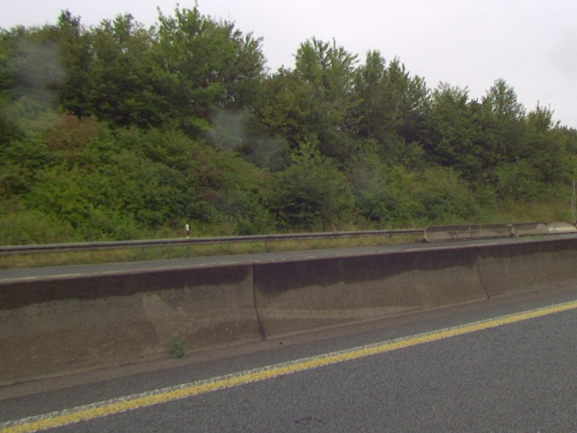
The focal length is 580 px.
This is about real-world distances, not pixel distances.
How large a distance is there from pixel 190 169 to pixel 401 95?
2347cm

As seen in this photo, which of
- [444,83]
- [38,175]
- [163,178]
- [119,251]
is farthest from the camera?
[444,83]

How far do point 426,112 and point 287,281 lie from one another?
44.2 metres

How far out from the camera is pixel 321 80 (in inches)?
1787

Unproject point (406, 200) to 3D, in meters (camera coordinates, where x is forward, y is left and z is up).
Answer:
(38.50, -7.97, 1.05)

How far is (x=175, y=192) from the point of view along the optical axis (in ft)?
95.5

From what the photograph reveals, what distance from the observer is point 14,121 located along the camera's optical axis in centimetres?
2806

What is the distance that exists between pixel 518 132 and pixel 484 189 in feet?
30.6

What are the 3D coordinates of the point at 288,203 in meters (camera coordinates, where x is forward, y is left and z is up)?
(32.63, -0.06, 0.72)

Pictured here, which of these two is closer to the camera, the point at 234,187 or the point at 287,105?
the point at 234,187

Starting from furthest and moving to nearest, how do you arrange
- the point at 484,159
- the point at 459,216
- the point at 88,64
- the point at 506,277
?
the point at 484,159 > the point at 459,216 > the point at 88,64 > the point at 506,277

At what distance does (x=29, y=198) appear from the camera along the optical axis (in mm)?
26443

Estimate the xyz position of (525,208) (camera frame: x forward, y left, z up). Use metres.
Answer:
(49.39, -20.84, 0.62)

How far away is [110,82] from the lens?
1265 inches

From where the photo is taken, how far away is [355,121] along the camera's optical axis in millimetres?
46960

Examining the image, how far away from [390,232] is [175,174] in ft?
39.3

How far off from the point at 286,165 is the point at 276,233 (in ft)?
36.6

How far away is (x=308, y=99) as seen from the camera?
38.2 m

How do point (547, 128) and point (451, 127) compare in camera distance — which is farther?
point (547, 128)

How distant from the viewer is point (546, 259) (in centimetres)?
982

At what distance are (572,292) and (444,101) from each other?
145 ft

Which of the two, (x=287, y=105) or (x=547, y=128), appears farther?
(x=547, y=128)

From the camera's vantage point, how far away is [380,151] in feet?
147
